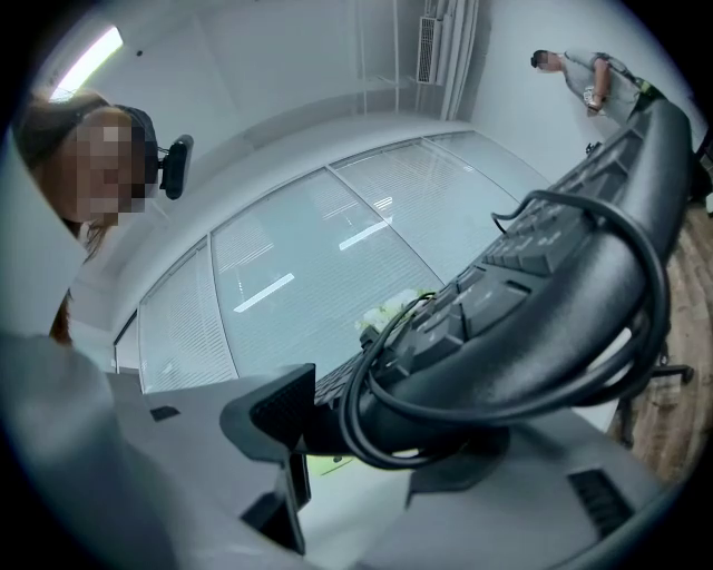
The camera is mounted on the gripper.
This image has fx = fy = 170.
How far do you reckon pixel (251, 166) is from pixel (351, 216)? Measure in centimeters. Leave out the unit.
66

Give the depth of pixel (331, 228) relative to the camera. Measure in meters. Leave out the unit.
0.52

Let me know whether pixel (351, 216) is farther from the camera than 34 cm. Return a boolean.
True

